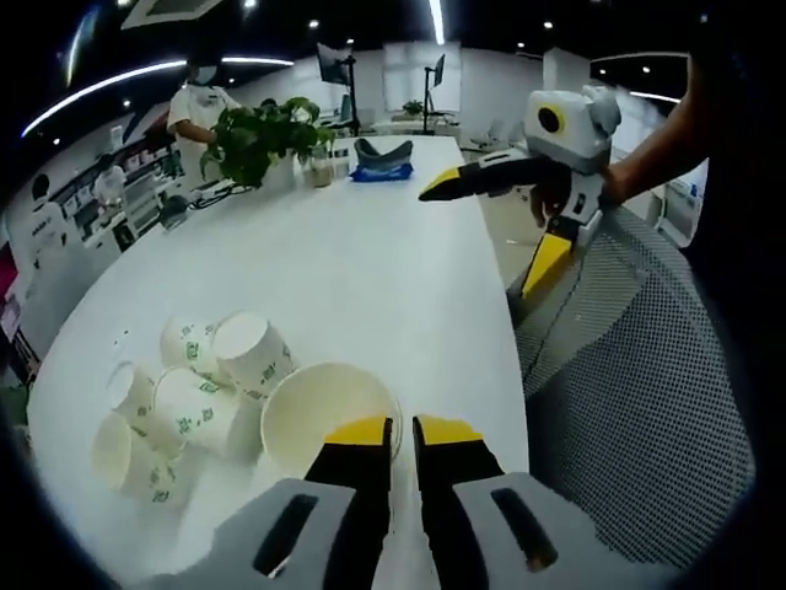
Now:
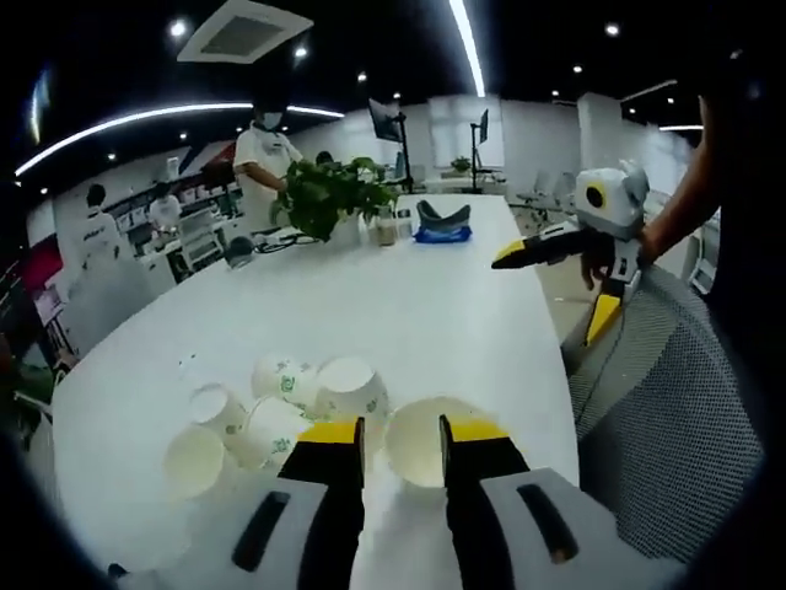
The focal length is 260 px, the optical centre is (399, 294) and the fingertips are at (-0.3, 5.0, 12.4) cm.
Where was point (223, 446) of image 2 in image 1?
[131, 430]
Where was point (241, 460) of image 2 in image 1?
[155, 443]
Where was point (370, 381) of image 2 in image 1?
[262, 339]
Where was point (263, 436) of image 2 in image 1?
[168, 415]
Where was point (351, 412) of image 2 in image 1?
[249, 379]
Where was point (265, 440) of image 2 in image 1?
[171, 419]
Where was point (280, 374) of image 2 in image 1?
[185, 340]
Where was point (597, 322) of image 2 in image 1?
[540, 266]
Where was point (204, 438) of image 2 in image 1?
[117, 424]
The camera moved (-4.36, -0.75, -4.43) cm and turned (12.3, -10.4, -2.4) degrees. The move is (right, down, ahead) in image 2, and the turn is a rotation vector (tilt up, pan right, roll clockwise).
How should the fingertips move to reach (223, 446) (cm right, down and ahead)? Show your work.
Same point in image 1: (131, 430)
Lens distortion: too large to triangulate
Estimated depth ≈ 14.5 cm
Right of the camera ≈ -14.0 cm
Down from the camera ≈ 12.1 cm
From the fingertips = (right, down, depth) − fingertips = (-14.0, 12.1, 14.5) − (-0.3, 5.0, 12.4) = (-13.7, 7.1, 2.1) cm
Between the fingers? no
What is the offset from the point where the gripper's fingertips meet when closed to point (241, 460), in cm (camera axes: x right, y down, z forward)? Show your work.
Same point in image 1: (155, 443)
Lens distortion: too large to triangulate
Estimated depth ≈ 18.6 cm
Right of the camera ≈ -16.0 cm
Down from the camera ≈ 16.7 cm
From the fingertips = (right, down, depth) − fingertips = (-16.0, 16.7, 18.6) − (-0.3, 5.0, 12.4) = (-15.7, 11.7, 6.2) cm
Between the fingers? no
